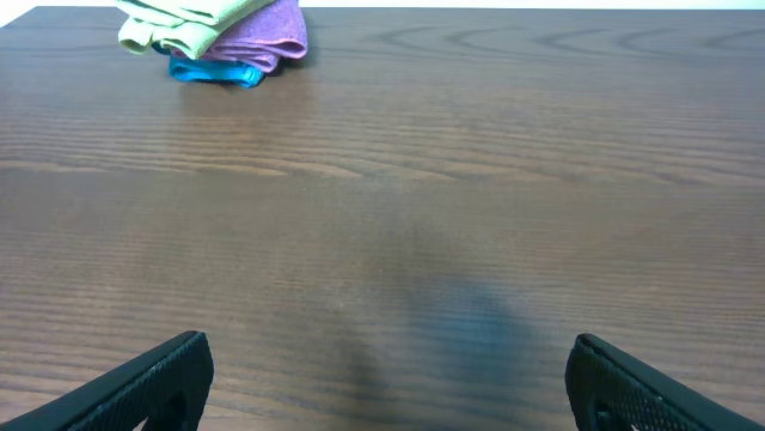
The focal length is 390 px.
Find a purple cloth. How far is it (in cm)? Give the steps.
Position in the image: (267, 36)
Endpoints: (222, 60), (304, 21)
Apparent size = √((304 − 222)² + (60 − 21)²) = 91 px
True size ≈ 9.3 cm
Depth = focal length × true size ÷ apparent size = 390 × 9.3 ÷ 91 = 39.9 cm
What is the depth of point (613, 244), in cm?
26.9
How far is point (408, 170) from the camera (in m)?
0.32
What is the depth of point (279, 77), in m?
0.42
